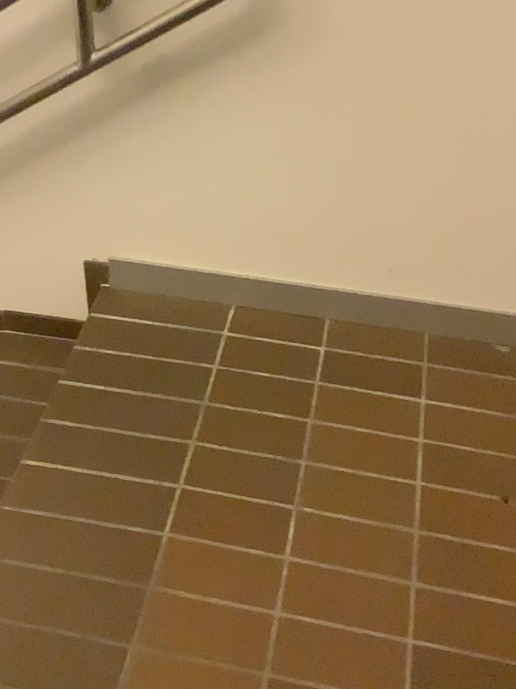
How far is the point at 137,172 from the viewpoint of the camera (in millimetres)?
2028

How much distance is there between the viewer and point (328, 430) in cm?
194

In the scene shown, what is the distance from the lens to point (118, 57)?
1.83 metres

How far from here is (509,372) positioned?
82.0 inches

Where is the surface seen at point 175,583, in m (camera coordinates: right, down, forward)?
(-0.13, 0.38, 1.67)

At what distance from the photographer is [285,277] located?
2142mm

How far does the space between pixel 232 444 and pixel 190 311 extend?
0.40 metres

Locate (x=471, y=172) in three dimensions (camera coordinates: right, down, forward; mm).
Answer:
(400, -323, 1897)

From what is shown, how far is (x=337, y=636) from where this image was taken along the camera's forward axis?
1.61 meters

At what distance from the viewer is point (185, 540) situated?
1.73 metres

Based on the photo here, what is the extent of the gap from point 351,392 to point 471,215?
415mm

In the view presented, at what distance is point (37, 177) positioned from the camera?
2083 mm

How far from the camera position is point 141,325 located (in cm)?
215

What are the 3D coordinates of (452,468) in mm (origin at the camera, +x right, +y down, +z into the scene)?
(353, 223, 1889)
